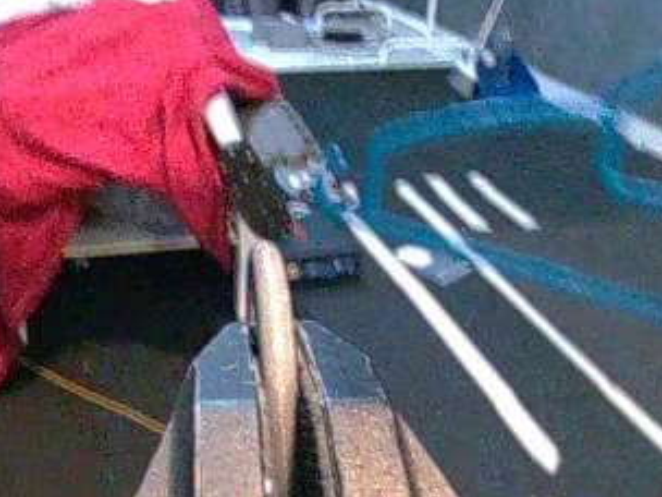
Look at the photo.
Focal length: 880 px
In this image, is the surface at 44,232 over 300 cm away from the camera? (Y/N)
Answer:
N
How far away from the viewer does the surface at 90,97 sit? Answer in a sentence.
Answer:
Looking through the camera, the surface at 90,97 is about 139.7 cm away.
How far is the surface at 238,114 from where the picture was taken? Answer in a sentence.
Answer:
The distance between the lens and the surface at 238,114 is 150.7 cm.
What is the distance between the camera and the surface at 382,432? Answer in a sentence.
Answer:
From where the picture was taken, the surface at 382,432 is about 8.6 cm away.
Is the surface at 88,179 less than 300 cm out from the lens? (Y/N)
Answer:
Y
